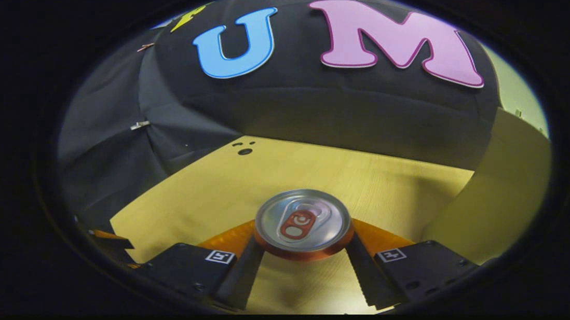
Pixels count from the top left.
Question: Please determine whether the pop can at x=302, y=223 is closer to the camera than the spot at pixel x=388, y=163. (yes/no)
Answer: yes

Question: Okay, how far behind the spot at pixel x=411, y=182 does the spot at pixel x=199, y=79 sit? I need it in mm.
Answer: 64

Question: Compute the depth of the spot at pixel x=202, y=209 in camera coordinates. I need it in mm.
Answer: 342

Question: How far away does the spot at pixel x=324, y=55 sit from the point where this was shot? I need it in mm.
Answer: 268

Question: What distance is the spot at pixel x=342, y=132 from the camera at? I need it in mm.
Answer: 450

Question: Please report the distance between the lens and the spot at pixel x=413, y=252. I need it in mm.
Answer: 49

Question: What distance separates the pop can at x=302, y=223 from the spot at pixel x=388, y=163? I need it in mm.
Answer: 446

